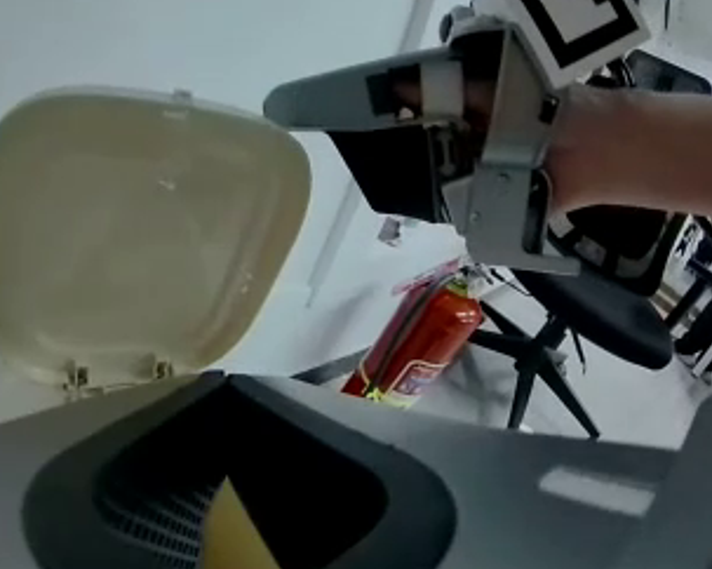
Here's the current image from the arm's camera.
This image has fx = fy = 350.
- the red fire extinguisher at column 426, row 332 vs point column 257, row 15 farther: the red fire extinguisher at column 426, row 332
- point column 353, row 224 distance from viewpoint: 22 inches
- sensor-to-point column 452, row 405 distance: 42 inches
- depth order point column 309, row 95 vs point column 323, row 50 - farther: point column 323, row 50
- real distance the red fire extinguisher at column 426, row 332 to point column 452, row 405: 21 inches
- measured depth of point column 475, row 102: 6 inches
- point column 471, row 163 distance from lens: 7 inches
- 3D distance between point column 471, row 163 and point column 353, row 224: 15 inches
